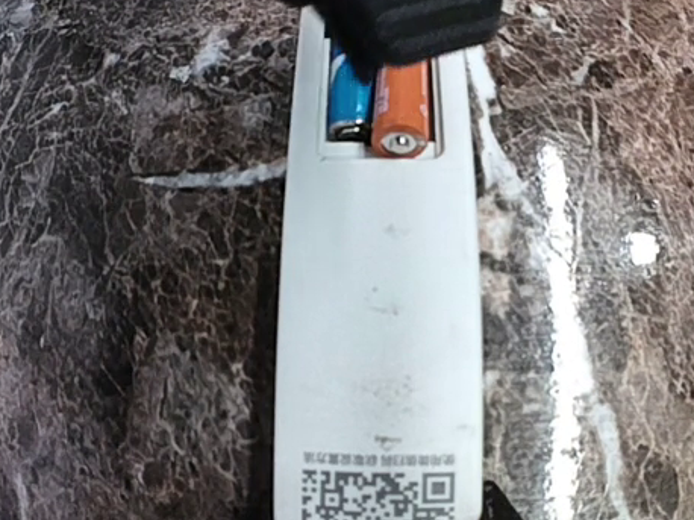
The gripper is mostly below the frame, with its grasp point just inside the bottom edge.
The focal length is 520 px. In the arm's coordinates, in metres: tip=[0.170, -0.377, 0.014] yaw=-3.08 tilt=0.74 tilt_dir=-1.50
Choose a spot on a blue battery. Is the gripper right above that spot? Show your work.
Blue battery: pixel (349, 109)
Where the gripper would land: (377, 505)
Error right in the picture ≈ -0.004 m
Error up in the picture ≈ 0.076 m
Picture right, in the arm's axes = (cos(yaw), sin(yaw)) = (cos(-3.08), sin(-3.08)) = (-0.998, -0.062)
Picture up, in the arm's axes = (-sin(yaw), cos(yaw)) = (0.062, -0.998)
Move = error right · picture right + error up · picture up = -0.004 · (-0.998, -0.062) + 0.076 · (0.062, -0.998) = (0.009, -0.076) m
Goal = tip + move = (0.170, -0.377) + (0.009, -0.076) = (0.179, -0.453) m
Distance to move = √(0.009² + (-0.076)²) = 0.077 m
Lined up (within 0.02 m)? 0.077 ≥ 0.02, so no
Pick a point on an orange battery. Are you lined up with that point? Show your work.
Orange battery: pixel (402, 94)
Where the gripper would land: (377, 505)
Error right in the picture ≈ 0.006 m
Error up in the picture ≈ 0.077 m
Picture right, in the arm's axes = (cos(yaw), sin(yaw)) = (cos(-3.08), sin(-3.08)) = (-0.998, -0.062)
Picture up, in the arm's axes = (-sin(yaw), cos(yaw)) = (0.062, -0.998)
Move = error right · picture right + error up · picture up = 0.006 · (-0.998, -0.062) + 0.077 · (0.062, -0.998) = (-0.001, -0.077) m
Goal = tip + move = (0.170, -0.377) + (-0.001, -0.077) = (0.169, -0.454) m
Distance to move = √((-0.001)² + (-0.077)²) = 0.077 m
Lined up (within 0.02 m)? 0.077 ≥ 0.02, so no
